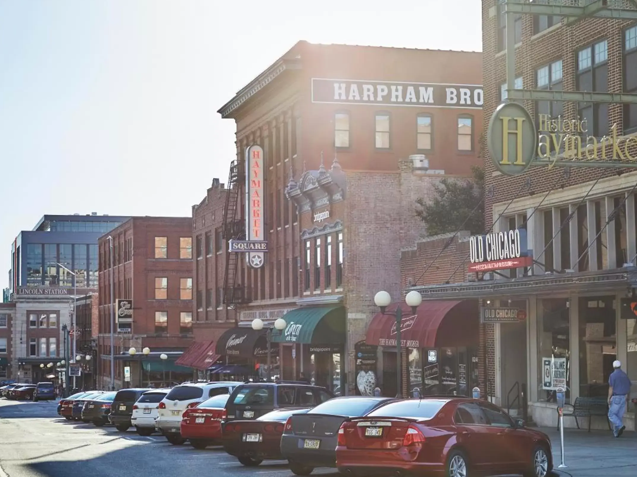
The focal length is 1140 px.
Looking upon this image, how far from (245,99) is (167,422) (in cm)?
3068

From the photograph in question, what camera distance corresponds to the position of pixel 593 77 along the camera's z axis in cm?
3067

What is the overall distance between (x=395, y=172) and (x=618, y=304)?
1786 cm

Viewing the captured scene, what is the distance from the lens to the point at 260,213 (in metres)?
56.7

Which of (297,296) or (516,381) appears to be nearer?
(516,381)

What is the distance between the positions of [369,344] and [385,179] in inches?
283

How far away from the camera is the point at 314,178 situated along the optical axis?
47.4m

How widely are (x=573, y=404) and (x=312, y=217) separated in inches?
841

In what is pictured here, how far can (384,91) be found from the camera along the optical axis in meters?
52.0

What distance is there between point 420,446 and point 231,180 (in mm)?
45284

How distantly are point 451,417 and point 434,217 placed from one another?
88.0 ft

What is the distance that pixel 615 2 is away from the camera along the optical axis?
90.0ft

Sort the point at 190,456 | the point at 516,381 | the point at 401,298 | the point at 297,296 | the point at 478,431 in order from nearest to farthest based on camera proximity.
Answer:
1. the point at 478,431
2. the point at 190,456
3. the point at 516,381
4. the point at 401,298
5. the point at 297,296

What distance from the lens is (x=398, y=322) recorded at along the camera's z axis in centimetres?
2970

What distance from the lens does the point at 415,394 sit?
24443 millimetres

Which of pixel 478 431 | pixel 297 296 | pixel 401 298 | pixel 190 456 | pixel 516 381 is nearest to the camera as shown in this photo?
pixel 478 431

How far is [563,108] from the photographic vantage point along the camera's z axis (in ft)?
106

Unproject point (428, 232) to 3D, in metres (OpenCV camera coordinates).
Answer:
(4.28, -0.25, 44.03)

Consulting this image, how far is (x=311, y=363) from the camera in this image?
49649 millimetres

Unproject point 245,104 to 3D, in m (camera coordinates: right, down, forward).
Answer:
(-3.82, -7.07, 59.84)

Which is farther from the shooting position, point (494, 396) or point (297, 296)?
point (297, 296)

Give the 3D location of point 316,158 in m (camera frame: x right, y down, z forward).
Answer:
(-0.08, -3.61, 51.30)

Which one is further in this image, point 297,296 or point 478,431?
point 297,296
